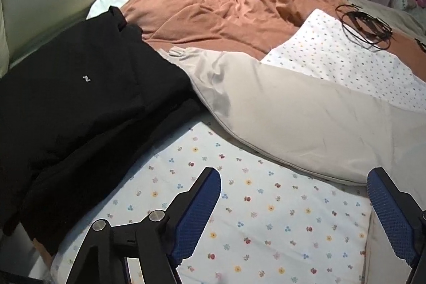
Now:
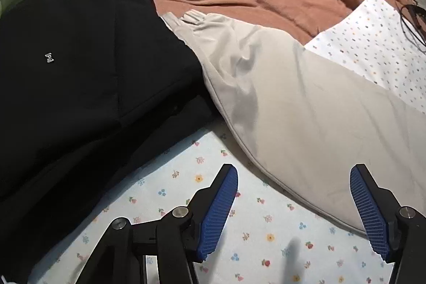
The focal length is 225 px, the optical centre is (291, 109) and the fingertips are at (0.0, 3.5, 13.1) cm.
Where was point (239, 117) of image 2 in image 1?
[218, 107]
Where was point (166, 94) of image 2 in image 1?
[170, 94]
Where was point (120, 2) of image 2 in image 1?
[126, 41]
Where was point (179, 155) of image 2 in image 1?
[180, 136]
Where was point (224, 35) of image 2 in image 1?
[200, 61]
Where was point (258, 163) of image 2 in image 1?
[235, 135]
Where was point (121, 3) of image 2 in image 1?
[127, 42]
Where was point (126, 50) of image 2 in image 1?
[140, 70]
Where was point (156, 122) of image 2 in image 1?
[165, 113]
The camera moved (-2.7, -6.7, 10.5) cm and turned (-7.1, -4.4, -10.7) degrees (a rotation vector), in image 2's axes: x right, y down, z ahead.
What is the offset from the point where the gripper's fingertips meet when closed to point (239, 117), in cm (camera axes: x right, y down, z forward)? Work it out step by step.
Same point in image 1: (218, 107)
Lens distortion: small
Without the rotation = (218, 107) rotated by (7.1, 4.4, 10.7) degrees = (240, 68)
Parallax in y = 68 − 117 = -49 px
Pixels from centre = 68 − 109 = -41 px
Depth = (focal length × move down − pixels from centre × move ahead) ÷ parallax = (225 × (-6.7) − (-41) × 10.5) ÷ (-49) = (-1507.5 − (-430.5)) ÷ (-49) = -1077 ÷ (-49) = 22.0 cm
Right of the camera ≈ -5.2 cm
Down from the camera ≈ 0.9 cm
Offset = (right, down, depth) − fingertips = (-5.2, 0.9, 22.0) − (0.0, 3.5, 13.1) = (-5.2, -2.6, 8.9) cm
Between the fingers? no
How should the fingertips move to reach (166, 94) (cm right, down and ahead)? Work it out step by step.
Same point in image 1: (170, 94)
Lens distortion: too large to triangulate
Depth by eye ≈ 15.8 cm
Right of the camera ≈ -9.9 cm
Down from the camera ≈ -1.1 cm
Offset = (right, down, depth) − fingertips = (-9.9, -1.1, 15.8) − (0.0, 3.5, 13.1) = (-9.9, -4.6, 2.7) cm
Between the fingers? no
